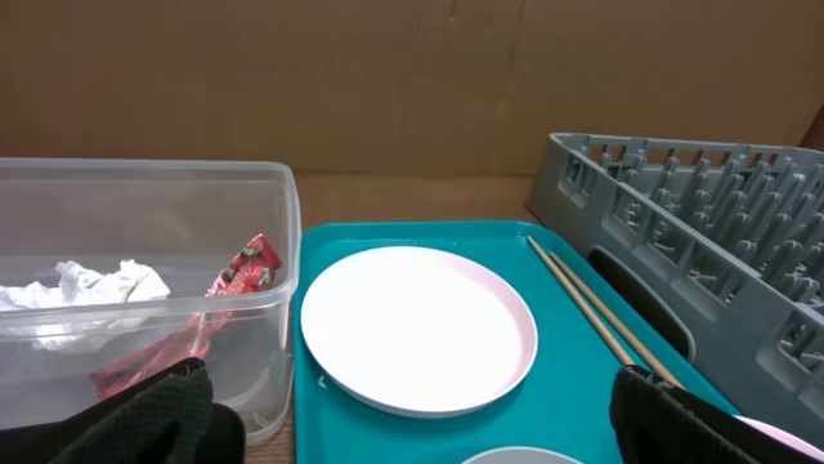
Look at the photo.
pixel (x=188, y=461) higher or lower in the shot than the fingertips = lower
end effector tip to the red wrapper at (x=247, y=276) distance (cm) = 23
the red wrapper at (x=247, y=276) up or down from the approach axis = down
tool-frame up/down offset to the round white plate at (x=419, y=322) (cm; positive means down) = 15
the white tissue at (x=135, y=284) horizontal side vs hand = left
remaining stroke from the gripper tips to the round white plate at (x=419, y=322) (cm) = 21
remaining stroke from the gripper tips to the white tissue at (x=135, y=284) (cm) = 18
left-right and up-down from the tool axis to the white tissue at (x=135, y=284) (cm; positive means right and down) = [-20, 9]
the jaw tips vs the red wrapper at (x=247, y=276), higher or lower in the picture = lower
